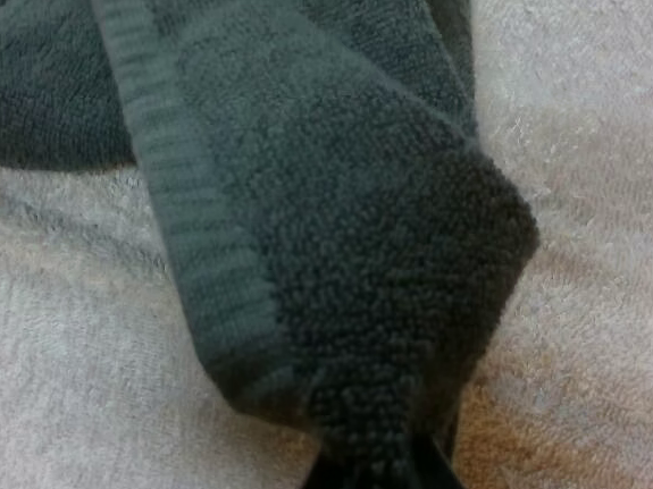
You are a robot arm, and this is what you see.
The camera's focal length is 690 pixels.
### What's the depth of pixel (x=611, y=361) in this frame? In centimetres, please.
26.7 centimetres from the camera.

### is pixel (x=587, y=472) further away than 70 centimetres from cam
No.

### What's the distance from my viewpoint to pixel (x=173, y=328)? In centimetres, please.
The camera is 25.8 centimetres from pixel (x=173, y=328).

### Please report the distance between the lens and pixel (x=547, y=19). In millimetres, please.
Around 268 millimetres.

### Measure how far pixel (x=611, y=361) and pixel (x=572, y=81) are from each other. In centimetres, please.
Looks like 10.9 centimetres.

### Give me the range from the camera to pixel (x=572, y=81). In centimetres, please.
It's about 26.8 centimetres away.

